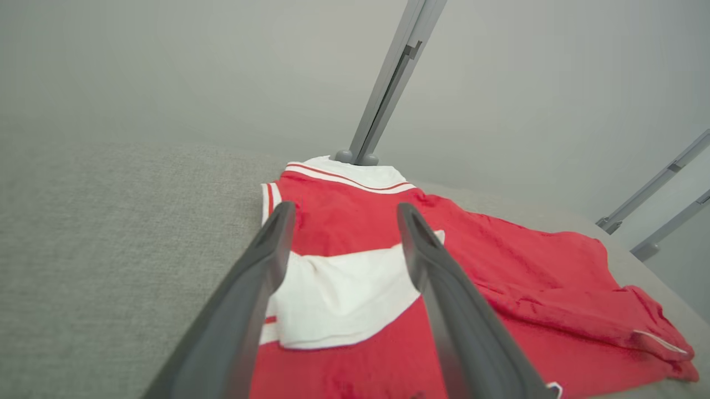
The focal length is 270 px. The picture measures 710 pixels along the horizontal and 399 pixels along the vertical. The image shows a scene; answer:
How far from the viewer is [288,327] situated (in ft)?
0.483

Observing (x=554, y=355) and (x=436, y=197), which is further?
(x=436, y=197)

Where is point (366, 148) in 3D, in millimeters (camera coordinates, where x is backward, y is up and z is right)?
(-660, 105, 31)

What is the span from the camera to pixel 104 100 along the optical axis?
47.6 centimetres

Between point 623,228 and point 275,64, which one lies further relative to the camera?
point 623,228

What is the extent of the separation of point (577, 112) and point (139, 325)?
91.2 cm

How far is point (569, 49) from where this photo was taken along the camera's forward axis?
1.857 feet

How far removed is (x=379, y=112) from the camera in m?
0.616

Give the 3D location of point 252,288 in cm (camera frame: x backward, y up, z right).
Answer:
(-6.9, -2.5, -2.6)

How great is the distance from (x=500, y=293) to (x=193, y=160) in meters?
0.302

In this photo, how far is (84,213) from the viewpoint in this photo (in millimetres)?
174

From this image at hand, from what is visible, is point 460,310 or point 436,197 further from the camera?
point 436,197

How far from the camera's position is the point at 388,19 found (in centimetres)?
47.9

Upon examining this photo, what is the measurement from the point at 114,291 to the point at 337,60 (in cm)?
48.5

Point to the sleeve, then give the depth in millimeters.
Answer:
[339, 293], 170 millimeters

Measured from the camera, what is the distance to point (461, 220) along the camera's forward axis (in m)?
0.311

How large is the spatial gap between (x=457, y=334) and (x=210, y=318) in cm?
5.6

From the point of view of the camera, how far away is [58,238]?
15.5 centimetres
